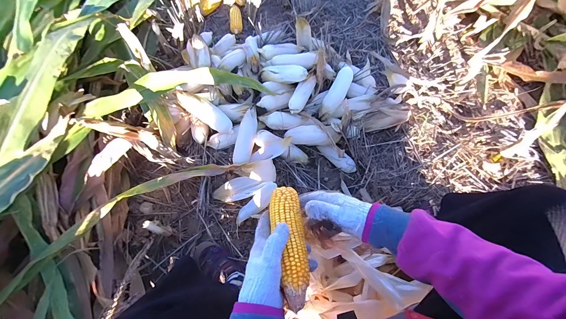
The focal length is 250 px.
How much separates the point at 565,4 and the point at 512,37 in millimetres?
296

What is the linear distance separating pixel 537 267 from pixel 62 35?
3.566 feet

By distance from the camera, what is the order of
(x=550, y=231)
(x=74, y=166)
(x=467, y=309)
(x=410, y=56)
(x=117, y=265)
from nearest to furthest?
(x=467, y=309), (x=550, y=231), (x=117, y=265), (x=74, y=166), (x=410, y=56)

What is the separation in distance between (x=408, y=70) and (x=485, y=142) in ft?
1.29

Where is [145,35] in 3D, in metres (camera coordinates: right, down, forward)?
(-0.608, -0.546, 1.096)

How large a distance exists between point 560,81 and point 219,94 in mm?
1212

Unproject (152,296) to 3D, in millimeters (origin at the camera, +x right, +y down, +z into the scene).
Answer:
(-219, 230, 416)

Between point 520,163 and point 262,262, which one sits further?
point 520,163

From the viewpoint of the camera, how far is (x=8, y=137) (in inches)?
22.88

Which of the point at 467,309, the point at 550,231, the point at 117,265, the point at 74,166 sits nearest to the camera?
the point at 467,309

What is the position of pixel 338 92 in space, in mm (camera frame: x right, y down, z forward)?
(209, -250, 927)

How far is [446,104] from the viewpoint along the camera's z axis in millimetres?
927

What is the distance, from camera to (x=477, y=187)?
0.82m

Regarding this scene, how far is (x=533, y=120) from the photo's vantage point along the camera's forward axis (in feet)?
3.03

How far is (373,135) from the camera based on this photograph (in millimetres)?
915

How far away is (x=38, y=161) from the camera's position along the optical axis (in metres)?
0.56

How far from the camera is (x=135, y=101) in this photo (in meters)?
0.81

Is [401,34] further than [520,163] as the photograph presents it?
Yes

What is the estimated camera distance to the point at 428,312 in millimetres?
472

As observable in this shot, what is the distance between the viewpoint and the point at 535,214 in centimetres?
36.4

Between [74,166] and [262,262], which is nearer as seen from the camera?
[262,262]

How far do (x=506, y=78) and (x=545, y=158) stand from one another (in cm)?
36.9

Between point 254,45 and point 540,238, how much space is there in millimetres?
995
